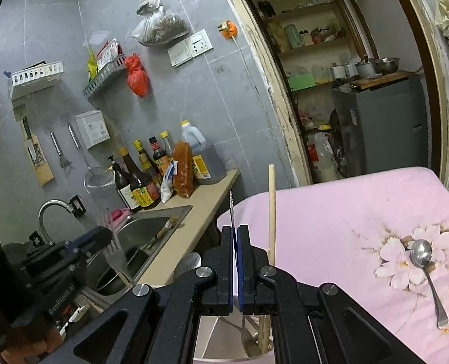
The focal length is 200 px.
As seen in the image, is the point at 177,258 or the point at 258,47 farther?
the point at 258,47

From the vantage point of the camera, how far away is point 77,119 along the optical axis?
0.69 metres

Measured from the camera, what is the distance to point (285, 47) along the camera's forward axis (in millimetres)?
1488

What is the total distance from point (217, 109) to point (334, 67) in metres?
1.43

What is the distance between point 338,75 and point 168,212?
1754 millimetres

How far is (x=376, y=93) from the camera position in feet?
2.39

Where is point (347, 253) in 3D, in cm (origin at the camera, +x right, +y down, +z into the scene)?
(20.3, 12.0, 27.3)

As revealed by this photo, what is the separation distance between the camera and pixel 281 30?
4.687 feet

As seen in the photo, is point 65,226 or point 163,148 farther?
point 163,148

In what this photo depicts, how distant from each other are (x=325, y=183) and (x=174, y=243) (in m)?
0.40

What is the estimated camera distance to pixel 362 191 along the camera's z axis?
36.0 cm

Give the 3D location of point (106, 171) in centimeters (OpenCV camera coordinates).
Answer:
(-54.6, -5.0, 81.6)

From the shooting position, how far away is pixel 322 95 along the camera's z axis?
1645 millimetres

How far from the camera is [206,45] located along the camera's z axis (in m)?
0.59

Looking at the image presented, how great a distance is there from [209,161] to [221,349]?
0.63 metres

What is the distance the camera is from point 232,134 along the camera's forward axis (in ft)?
2.42

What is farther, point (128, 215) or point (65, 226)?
point (128, 215)
